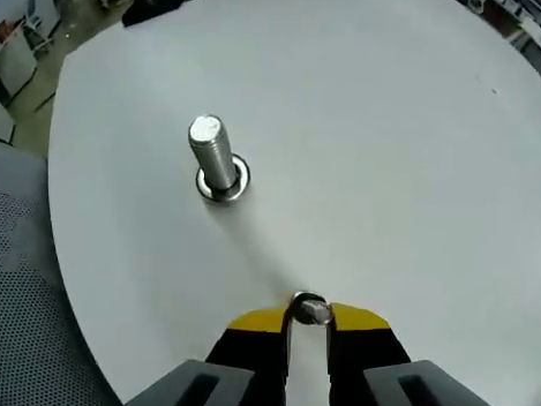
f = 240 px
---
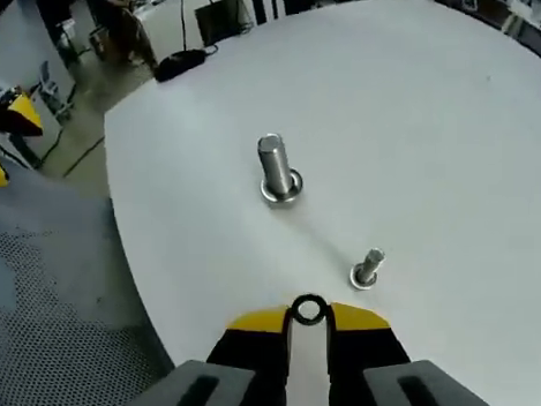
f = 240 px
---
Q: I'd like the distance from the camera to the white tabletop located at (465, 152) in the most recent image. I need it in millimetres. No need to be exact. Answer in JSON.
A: {"result_mm": 203}
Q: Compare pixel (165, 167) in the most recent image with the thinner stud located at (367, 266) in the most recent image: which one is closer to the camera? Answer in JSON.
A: {"result": "thinner stud located at (367, 266) in the most recent image"}
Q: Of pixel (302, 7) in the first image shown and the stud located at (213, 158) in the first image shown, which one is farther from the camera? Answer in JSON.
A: {"result": "pixel (302, 7) in the first image shown"}
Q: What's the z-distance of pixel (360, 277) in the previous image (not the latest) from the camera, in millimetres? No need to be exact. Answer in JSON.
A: {"result_mm": 148}
